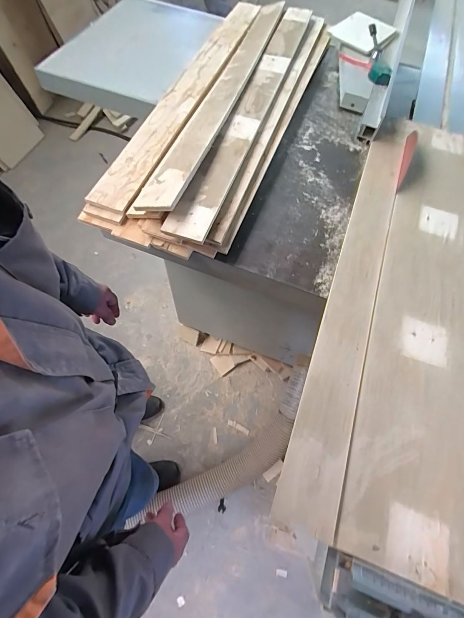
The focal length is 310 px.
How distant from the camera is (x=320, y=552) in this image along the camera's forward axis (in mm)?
587

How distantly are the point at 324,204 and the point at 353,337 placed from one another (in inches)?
14.70

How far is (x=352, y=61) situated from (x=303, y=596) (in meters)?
1.949

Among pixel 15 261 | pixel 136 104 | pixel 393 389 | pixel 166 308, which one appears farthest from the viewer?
pixel 166 308

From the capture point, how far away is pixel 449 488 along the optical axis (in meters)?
0.490

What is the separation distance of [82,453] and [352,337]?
50.1cm

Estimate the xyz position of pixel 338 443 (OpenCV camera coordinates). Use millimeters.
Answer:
(173, 219, 500)

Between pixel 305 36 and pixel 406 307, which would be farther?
pixel 305 36

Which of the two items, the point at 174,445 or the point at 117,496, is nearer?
the point at 117,496

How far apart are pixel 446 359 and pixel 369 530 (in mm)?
343

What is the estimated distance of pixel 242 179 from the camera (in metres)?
0.733

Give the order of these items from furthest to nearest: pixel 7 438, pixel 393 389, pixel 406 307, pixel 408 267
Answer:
1. pixel 408 267
2. pixel 406 307
3. pixel 393 389
4. pixel 7 438

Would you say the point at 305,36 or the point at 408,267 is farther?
the point at 305,36

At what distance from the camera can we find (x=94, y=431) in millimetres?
285

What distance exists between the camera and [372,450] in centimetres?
50.6

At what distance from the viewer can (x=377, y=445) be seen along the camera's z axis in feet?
1.672

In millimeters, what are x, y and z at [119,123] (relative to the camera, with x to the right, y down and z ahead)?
(-773, -1276, 2102)

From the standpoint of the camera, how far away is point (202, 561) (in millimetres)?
1064

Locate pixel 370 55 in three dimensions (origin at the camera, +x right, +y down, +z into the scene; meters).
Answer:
(0.546, -1.005, 1.213)

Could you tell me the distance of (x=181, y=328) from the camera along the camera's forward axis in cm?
144.2

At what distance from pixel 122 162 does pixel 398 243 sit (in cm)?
70.4

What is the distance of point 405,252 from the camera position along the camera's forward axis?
29.01 inches

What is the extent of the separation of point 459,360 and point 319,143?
28.31 inches
